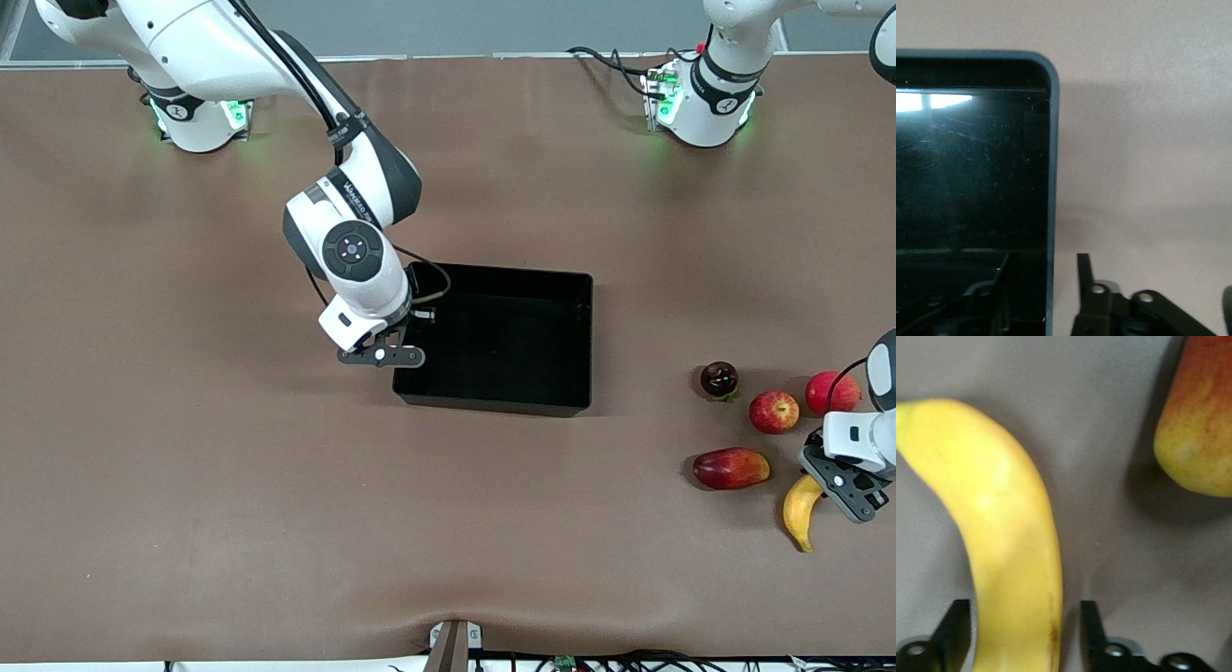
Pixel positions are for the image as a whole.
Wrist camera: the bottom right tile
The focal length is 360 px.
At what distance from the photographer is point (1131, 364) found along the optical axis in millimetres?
153

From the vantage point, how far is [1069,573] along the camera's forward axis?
16.6cm

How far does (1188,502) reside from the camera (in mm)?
159

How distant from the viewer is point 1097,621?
0.466 ft

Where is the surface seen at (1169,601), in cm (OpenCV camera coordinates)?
(4.7, 4.4, 16.5)

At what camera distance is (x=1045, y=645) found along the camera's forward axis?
0.135 metres

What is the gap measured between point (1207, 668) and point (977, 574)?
8.4 cm

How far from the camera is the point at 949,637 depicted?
12.8cm

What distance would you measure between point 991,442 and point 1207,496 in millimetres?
95

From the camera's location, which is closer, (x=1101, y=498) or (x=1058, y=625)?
(x=1058, y=625)

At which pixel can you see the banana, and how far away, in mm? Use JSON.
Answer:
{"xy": [997, 519], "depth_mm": 131}

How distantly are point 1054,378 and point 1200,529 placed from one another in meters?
0.092

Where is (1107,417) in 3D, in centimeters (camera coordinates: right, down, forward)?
(1.9, -3.8, 15.7)

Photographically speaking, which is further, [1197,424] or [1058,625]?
[1058,625]

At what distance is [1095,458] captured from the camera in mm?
159

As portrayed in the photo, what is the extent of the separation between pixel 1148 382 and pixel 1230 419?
0.053m

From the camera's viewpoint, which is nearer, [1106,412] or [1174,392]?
[1174,392]

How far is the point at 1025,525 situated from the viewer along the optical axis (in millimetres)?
132
